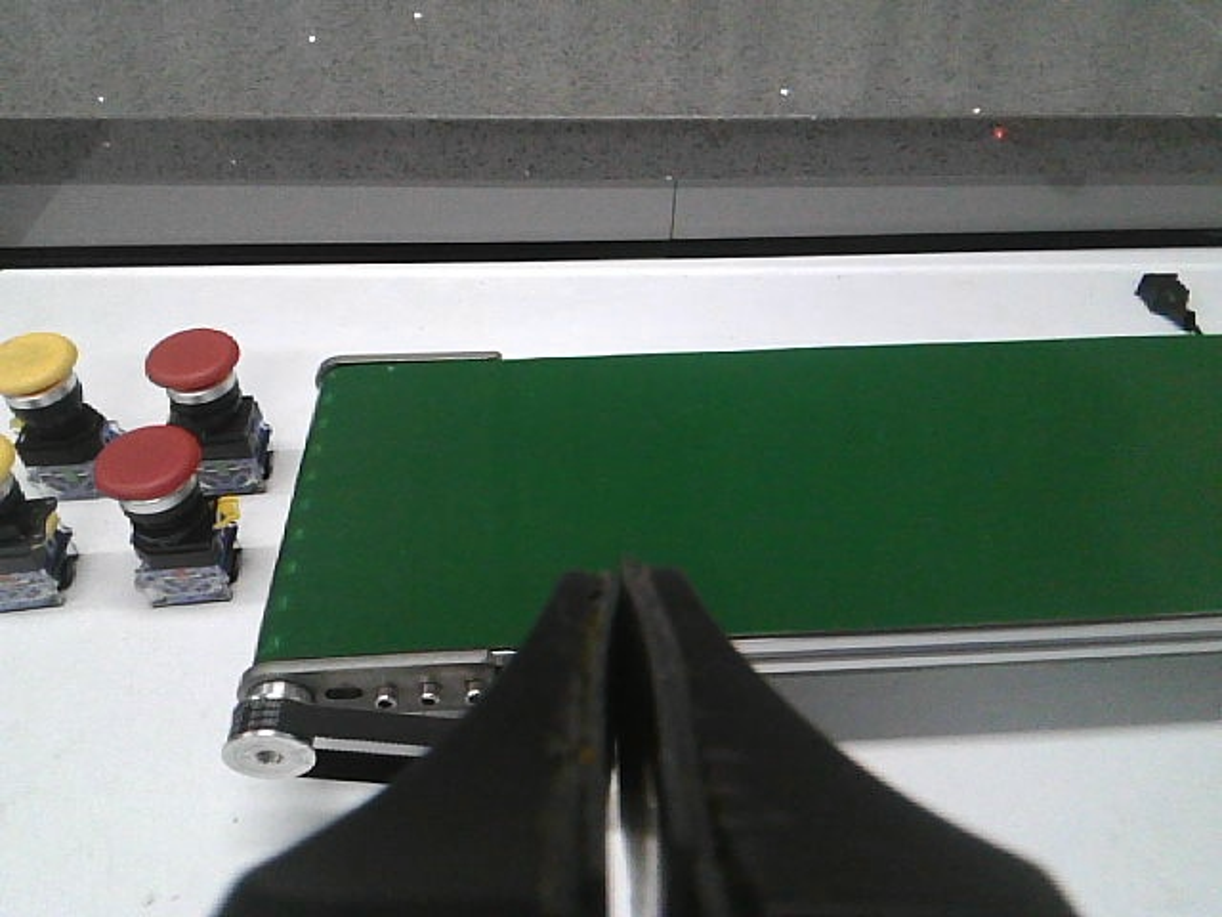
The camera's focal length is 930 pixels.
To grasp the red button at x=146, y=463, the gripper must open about 3.6 centimetres.
